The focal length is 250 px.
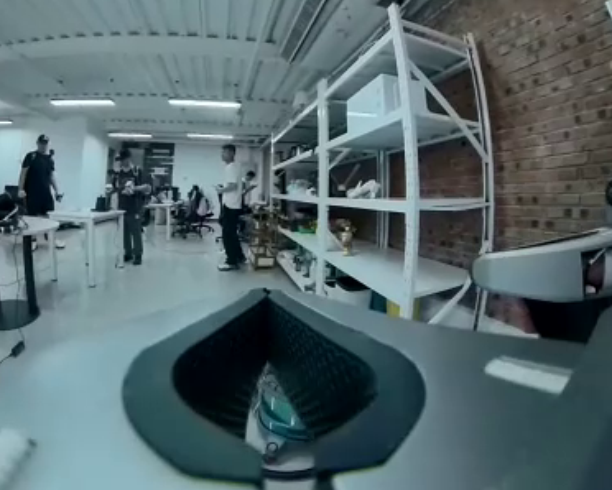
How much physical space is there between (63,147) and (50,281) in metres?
3.731

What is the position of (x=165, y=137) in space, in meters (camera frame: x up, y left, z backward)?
(2.256, 3.090, -4.544)

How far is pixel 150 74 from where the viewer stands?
2739mm

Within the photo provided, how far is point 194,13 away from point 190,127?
3.361 meters

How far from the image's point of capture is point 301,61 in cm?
231.2

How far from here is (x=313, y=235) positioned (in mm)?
2683

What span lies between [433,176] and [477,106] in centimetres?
60.3

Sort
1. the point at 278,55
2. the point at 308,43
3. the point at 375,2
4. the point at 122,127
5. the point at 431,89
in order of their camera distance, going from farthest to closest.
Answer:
the point at 122,127
the point at 278,55
the point at 308,43
the point at 375,2
the point at 431,89

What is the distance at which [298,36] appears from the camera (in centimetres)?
185.3

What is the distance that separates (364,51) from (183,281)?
10.343ft

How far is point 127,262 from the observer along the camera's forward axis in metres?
3.006

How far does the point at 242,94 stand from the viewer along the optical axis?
11.975 feet

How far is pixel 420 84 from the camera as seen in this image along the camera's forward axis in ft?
3.885

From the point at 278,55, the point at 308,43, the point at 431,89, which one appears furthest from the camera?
the point at 278,55

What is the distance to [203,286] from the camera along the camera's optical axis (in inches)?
103.80

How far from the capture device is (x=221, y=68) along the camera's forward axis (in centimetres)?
284.8

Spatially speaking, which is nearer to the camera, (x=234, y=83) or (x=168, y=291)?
(x=168, y=291)

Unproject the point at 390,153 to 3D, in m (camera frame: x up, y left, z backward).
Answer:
(0.746, -0.747, -2.015)

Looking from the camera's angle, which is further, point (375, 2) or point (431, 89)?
point (375, 2)

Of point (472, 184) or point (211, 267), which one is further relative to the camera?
point (211, 267)

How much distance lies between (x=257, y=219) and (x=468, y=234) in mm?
2625

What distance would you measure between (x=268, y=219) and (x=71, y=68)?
151.16 inches

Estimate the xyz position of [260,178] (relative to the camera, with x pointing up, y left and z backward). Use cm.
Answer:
(157.0, 107.0, -573.2)
